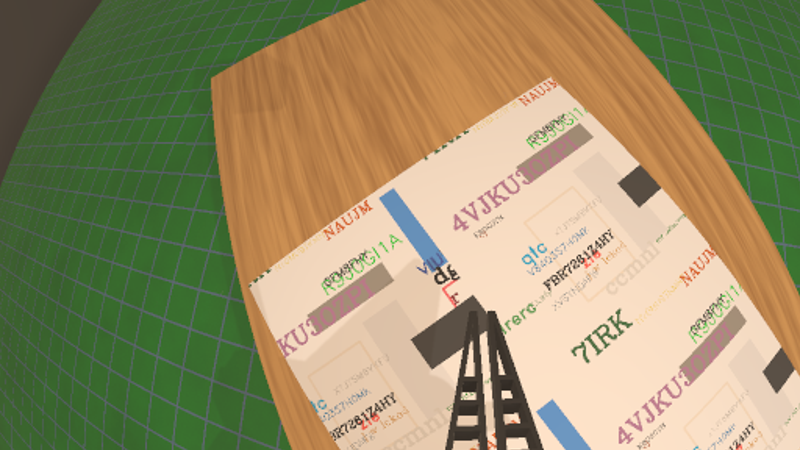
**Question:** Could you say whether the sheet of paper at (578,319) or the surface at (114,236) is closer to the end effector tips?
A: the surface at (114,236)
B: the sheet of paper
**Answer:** B

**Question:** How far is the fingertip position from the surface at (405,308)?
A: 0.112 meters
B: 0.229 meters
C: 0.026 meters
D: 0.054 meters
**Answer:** D

